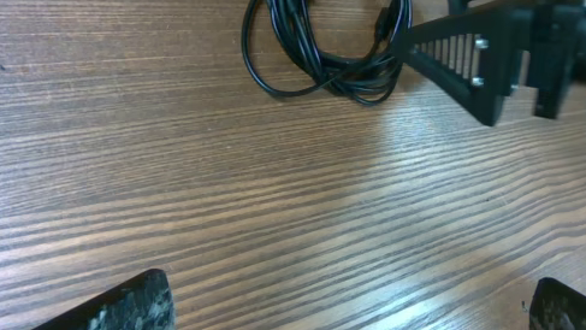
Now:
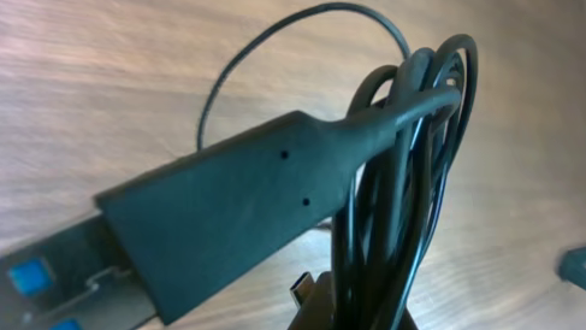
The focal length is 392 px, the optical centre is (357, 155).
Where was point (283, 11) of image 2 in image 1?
out of view
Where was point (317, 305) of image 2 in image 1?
on the gripper
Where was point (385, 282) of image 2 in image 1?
on the gripper
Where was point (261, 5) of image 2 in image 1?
out of view
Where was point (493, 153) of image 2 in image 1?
hidden
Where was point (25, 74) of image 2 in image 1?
out of view
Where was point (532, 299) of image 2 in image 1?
out of view
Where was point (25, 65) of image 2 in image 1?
out of view
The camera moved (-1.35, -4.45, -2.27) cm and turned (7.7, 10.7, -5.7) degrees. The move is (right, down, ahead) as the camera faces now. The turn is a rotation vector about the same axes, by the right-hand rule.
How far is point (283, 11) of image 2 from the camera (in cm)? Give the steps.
Match in image 1: out of view, so can't triangulate
Depth ≈ 30.6 cm
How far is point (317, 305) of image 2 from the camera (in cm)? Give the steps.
Match in image 1: it moves with the camera, so can't triangulate
Depth ≈ 7.5 cm
